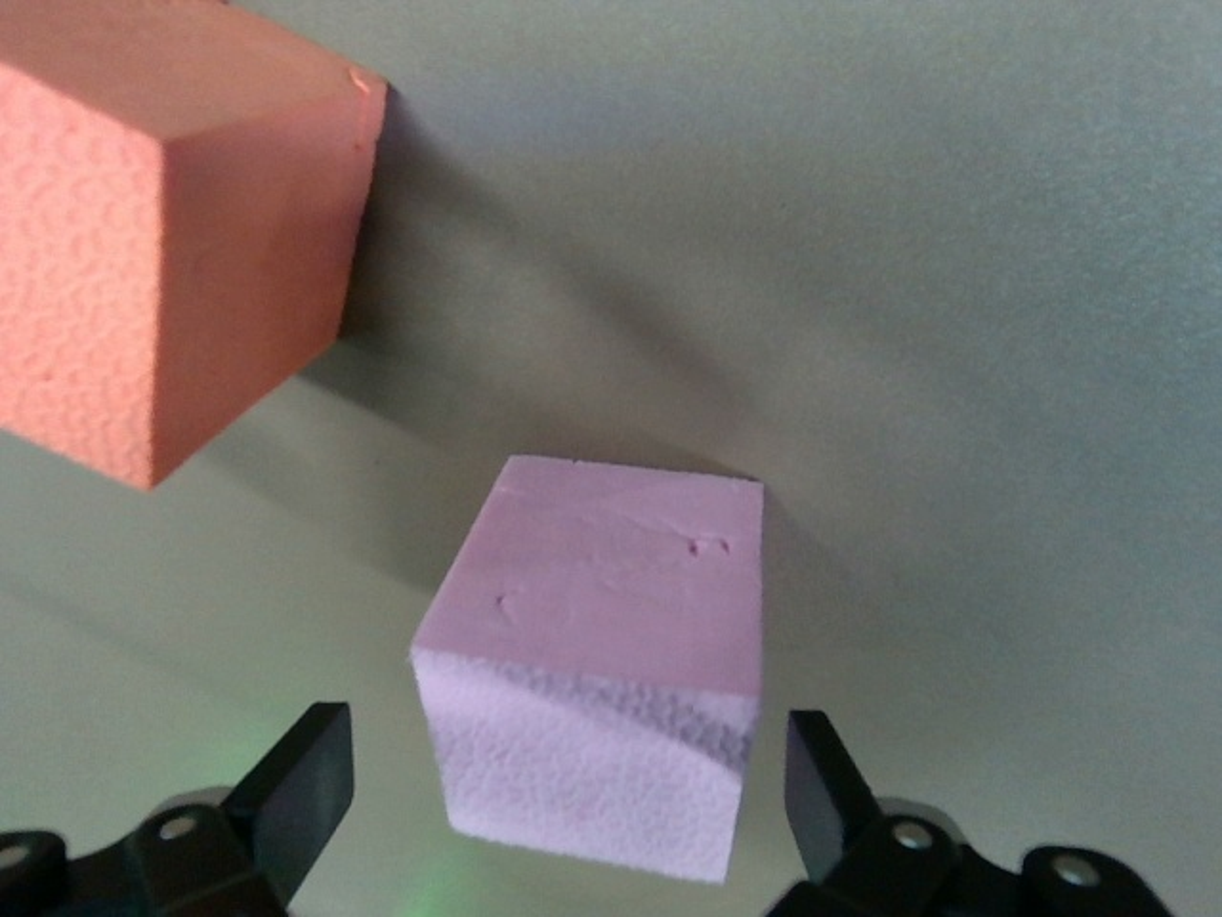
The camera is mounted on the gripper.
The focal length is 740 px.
If one person said the orange block at 161,230 is left of the pink block at 604,574 and another said the pink block at 604,574 is left of the orange block at 161,230, which claim would be wrong, the first claim or the second claim?
(A) the second claim (B) the first claim
Answer: A
After mirroring the image top-to-bottom, is the orange block at 161,230 on the left or right side?
(A) left (B) right
Answer: A
